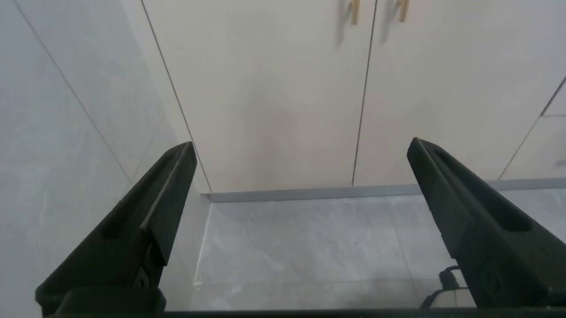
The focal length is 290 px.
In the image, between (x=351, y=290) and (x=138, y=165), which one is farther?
(x=351, y=290)

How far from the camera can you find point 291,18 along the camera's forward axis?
0.495 meters

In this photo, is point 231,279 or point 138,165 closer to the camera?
point 138,165

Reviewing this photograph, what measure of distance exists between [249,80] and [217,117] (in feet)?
0.372

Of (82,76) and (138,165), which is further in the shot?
(138,165)

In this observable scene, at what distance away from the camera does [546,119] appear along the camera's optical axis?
2.144 feet

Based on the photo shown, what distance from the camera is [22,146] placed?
0.982ft

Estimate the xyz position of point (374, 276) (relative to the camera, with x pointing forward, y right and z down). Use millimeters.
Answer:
(702, 231, 283)

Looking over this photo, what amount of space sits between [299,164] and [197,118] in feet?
0.882

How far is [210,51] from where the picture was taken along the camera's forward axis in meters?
0.531

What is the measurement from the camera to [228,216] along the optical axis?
0.843m

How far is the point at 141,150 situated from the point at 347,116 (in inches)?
16.52

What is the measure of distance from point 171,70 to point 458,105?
0.605 m

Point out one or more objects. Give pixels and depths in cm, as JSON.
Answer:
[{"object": "double cabinet doors", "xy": [264, 97], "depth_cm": 59.8}]

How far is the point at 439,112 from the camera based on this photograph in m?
0.633

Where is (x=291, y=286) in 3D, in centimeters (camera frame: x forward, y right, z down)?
(69.9, 2.7, 30.5)

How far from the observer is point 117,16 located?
451 mm

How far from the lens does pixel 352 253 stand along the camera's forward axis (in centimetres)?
75.1
